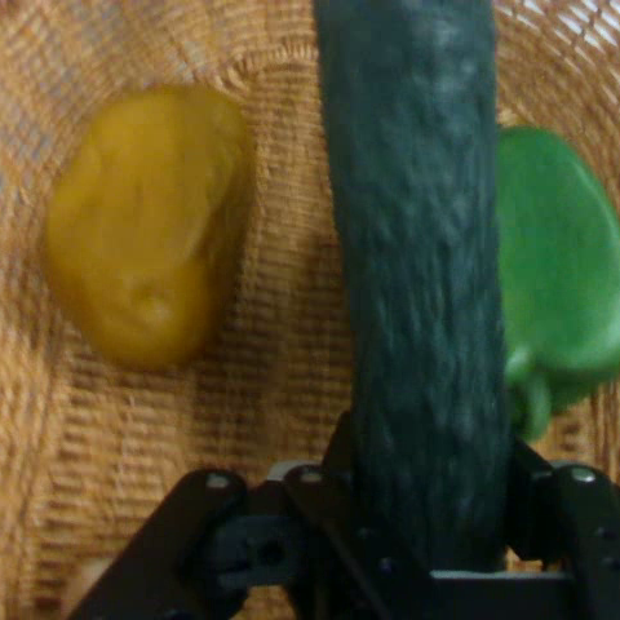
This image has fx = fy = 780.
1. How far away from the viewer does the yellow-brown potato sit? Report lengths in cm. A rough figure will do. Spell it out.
twenty-one centimetres
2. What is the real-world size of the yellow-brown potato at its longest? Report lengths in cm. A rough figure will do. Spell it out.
eight centimetres
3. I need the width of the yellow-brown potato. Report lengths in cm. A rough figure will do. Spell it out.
six centimetres
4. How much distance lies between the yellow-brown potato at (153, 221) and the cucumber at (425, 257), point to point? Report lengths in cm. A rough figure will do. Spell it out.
ten centimetres
